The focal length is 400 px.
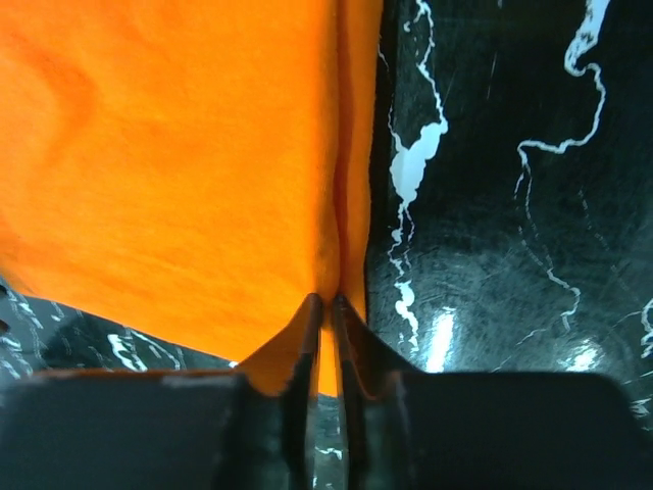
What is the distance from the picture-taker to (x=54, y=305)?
277 mm

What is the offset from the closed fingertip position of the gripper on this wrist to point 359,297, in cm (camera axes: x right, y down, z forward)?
(1.3, -0.1, 0.8)

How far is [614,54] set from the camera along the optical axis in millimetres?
91

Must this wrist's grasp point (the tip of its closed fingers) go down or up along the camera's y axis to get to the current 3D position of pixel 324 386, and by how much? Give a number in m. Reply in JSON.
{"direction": "down", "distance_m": 0.044}

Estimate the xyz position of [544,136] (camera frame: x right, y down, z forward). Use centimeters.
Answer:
(5.7, -3.0, 10.6)

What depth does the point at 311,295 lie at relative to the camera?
0.143 meters

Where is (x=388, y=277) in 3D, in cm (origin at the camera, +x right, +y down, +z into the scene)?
(2.2, 1.1, 15.3)

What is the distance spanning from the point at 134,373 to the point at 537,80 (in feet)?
0.357

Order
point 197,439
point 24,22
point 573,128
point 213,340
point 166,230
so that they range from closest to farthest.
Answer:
point 197,439 → point 573,128 → point 24,22 → point 166,230 → point 213,340

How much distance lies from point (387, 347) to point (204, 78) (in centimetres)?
9.5

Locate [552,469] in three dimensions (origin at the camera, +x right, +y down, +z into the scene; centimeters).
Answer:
(1.7, 1.6, 2.9)

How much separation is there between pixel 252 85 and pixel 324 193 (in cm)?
3.9

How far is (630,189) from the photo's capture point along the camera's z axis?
0.106 metres

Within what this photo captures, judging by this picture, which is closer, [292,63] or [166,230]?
[292,63]

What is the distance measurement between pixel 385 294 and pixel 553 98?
0.088 m

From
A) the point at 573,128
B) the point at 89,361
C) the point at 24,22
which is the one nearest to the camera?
the point at 573,128

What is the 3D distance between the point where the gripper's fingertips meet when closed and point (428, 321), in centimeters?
4.3

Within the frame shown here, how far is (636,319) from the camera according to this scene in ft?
0.414

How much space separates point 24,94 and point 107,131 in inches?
1.38

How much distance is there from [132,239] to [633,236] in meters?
0.187

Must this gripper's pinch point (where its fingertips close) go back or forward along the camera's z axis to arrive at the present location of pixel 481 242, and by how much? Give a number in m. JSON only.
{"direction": "back", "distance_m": 0.018}

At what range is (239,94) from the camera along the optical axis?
0.119 metres

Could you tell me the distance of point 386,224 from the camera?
140 millimetres

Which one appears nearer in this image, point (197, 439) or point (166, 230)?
point (197, 439)

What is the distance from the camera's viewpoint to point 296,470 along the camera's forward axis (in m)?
0.073

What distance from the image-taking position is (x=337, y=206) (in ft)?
0.439

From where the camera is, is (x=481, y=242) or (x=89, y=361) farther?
(x=89, y=361)
